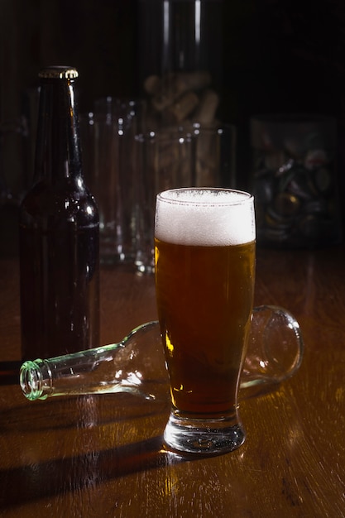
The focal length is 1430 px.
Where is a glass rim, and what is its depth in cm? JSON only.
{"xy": [208, 201], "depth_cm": 98.8}
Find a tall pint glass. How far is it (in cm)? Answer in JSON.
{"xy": [204, 309], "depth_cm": 95.7}
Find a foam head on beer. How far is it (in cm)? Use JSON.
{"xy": [205, 217], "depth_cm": 96.0}
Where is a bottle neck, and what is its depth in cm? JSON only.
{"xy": [58, 133], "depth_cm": 109.7}
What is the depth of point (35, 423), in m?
1.022
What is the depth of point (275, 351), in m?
1.093
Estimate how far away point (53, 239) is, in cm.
109.6
